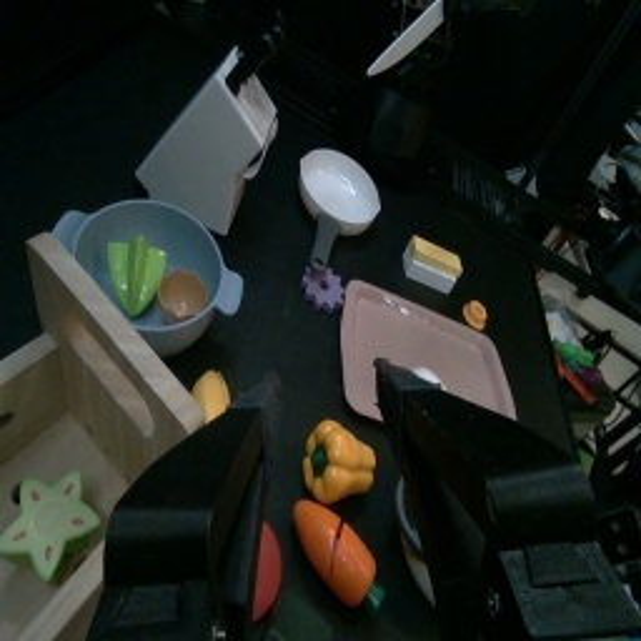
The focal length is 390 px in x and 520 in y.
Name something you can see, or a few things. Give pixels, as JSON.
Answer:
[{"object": "pink cutting board", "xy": [439, 351]}, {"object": "knife blade", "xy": [409, 36]}]

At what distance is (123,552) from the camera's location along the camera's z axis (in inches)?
2.72

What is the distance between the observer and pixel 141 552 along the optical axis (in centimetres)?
6.9

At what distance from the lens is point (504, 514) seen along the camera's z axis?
71 mm

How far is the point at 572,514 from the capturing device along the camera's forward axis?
0.072 m

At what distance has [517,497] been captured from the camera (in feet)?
0.236

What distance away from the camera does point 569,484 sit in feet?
0.238

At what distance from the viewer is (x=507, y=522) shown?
0.233 feet

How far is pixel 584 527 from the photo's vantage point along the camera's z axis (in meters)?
0.072
